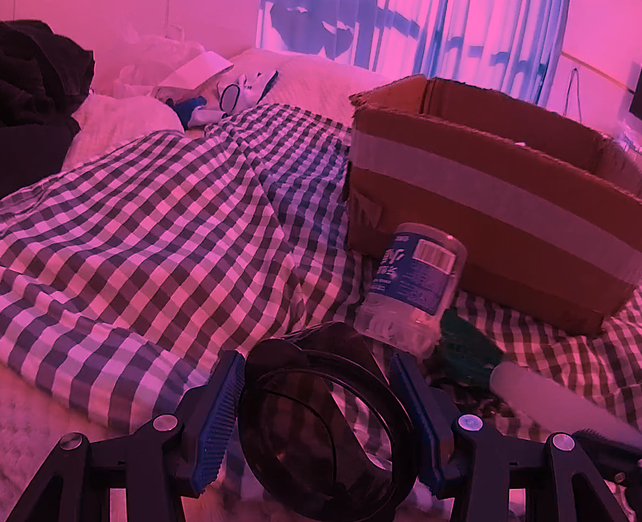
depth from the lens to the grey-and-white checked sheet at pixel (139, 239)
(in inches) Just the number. 8.2
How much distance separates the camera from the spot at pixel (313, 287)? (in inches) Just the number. 10.2
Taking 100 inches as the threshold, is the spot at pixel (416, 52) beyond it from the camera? No.
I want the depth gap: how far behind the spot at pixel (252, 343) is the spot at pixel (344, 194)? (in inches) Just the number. 3.4
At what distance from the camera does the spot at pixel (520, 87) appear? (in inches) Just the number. 68.7
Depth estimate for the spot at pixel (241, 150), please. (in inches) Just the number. 14.6
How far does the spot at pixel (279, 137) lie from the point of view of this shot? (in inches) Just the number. 17.6
